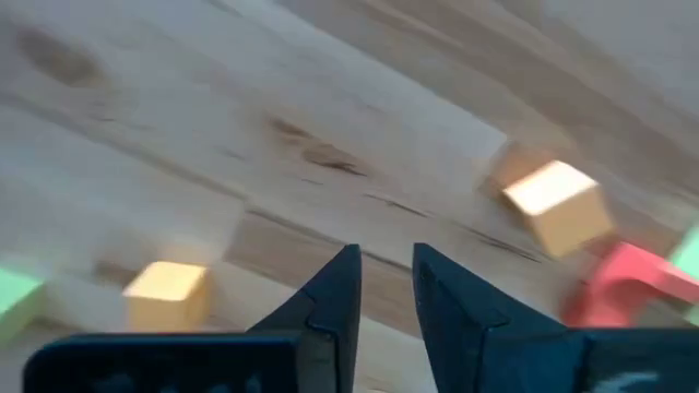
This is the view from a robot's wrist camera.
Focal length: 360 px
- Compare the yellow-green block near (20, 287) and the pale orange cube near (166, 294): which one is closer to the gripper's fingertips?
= pale orange cube
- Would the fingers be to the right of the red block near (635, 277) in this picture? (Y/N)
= N
